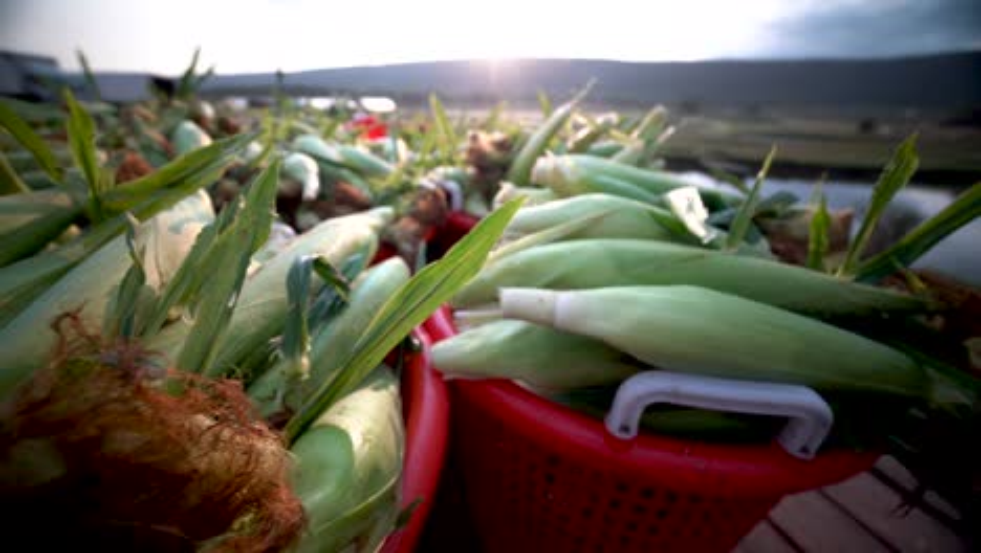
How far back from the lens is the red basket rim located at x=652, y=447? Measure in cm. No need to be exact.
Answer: 30 cm
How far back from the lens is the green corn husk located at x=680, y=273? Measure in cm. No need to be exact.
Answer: 37 cm
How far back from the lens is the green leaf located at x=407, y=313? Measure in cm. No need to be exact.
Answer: 27 cm
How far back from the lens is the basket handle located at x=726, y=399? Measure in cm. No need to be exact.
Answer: 29 cm
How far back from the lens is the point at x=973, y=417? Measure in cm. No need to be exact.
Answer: 30 cm
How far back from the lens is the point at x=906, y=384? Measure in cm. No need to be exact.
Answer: 31 cm
